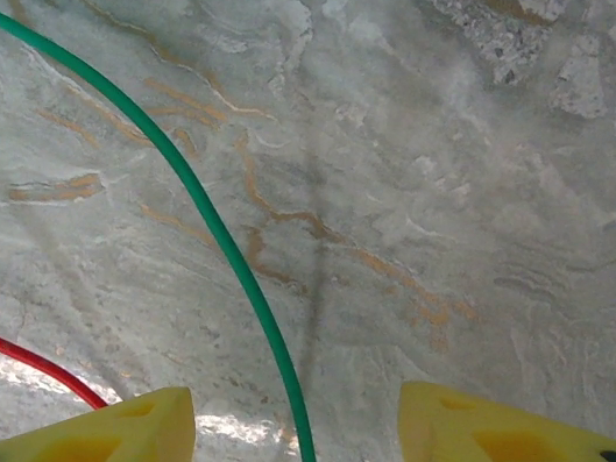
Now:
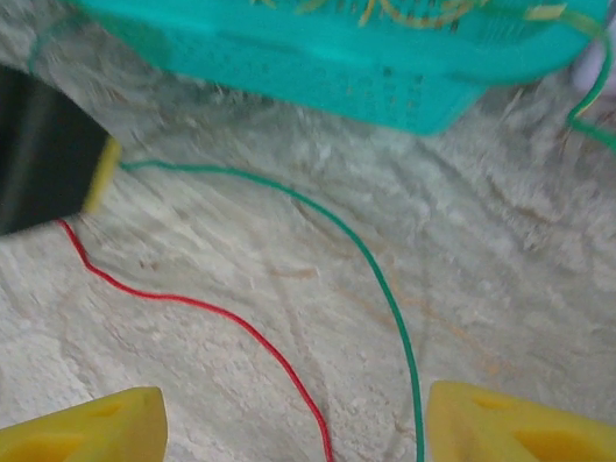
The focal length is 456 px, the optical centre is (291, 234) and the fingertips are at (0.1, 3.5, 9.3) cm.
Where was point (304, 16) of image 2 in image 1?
out of view
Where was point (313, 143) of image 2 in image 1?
out of view
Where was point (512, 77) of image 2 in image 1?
out of view
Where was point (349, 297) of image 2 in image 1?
[171, 223]
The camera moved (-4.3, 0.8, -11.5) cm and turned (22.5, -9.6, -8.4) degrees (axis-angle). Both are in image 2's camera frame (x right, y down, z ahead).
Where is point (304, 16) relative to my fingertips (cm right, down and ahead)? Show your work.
Match in image 1: out of view, so can't triangulate
Depth ≈ 15.6 cm
Right of the camera = (x − centre x) × depth / focal length = (304 − 291) × 15.6 / 456 = 0.4 cm
Down from the camera = (y − centre y) × depth / focal length = (16 − 234) × 15.6 / 456 = -7.5 cm
From the fingertips = (right, down, depth) − fingertips = (0.4, -7.5, 15.6) − (0.1, 3.5, 9.3) = (0.3, -11.0, 6.3) cm
Would closing now pinch that exact spot? no
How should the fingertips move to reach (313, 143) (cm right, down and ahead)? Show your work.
Match in image 1: out of view, so can't triangulate
Depth ≈ 26.0 cm
Right of the camera = (x − centre x) × depth / focal length = (313 − 291) × 26.0 / 456 = 1.3 cm
Down from the camera = (y − centre y) × depth / focal length = (143 − 234) × 26.0 / 456 = -5.2 cm
From the fingertips = (right, down, depth) − fingertips = (1.3, -5.2, 26.0) − (0.1, 3.5, 9.3) = (1.2, -8.7, 16.7) cm
Would closing now pinch that exact spot? no
